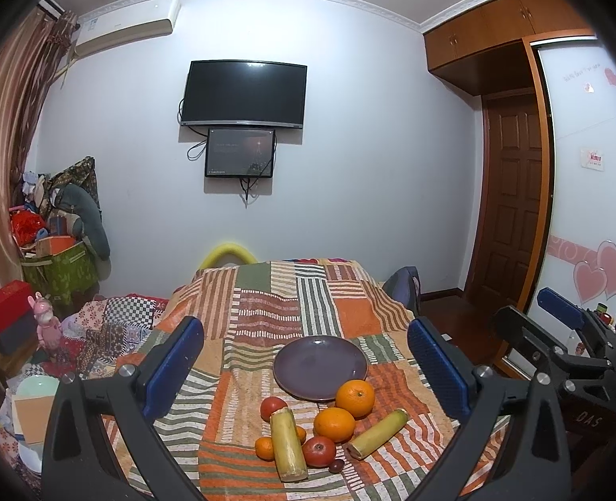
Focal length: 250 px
**Range to the empty purple plate @ column 320, row 367? Answer in inches. Answer in a sentence.**
The distance from the camera to the empty purple plate @ column 320, row 367 is 18.6 in.

**Range to the cloth-covered table @ column 266, row 294? Answer in inches. Answer in a sentence.**
The distance from the camera to the cloth-covered table @ column 266, row 294 is 27.3 in.

**Range to the chair @ column 405, row 286? Answer in inches. Answer in a sentence.**
The distance from the camera to the chair @ column 405, row 286 is 62.7 in.

**Range to the TV @ column 244, row 95? Answer in inches. Answer in a sentence.**
The distance from the camera to the TV @ column 244, row 95 is 46.0 in.

**Range to point column 153, row 161? Answer in inches. Answer in a sentence.**
The distance from the camera to point column 153, row 161 is 46.7 in.

**Range to point column 249, row 261? Answer in inches. Answer in a sentence.**
The distance from the camera to point column 249, row 261 is 58.3 in.

**Find out if point column 226, row 196 is farther than 90 in from the camera
Return a boolean.**
false

**Distance from camera: which is greater, point column 409, row 193 or point column 220, row 62? Answer in a sentence.**
Seen from the camera, of point column 409, row 193 and point column 220, row 62 the further one is point column 409, row 193.

